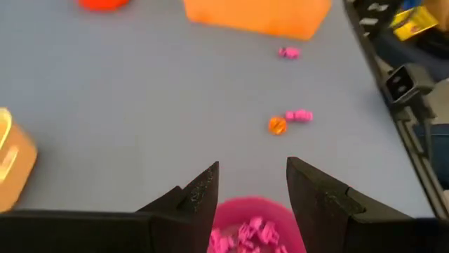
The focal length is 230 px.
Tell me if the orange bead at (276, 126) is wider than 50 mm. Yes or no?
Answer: no
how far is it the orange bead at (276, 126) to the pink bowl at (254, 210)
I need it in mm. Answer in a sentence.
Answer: Measured in 3D, the distance from the orange bead at (276, 126) to the pink bowl at (254, 210) is 123 mm.
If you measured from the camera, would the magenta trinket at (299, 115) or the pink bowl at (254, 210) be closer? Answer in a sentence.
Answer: Looking at the magenta trinket at (299, 115) and the pink bowl at (254, 210), what sits nearer the lens is the pink bowl.
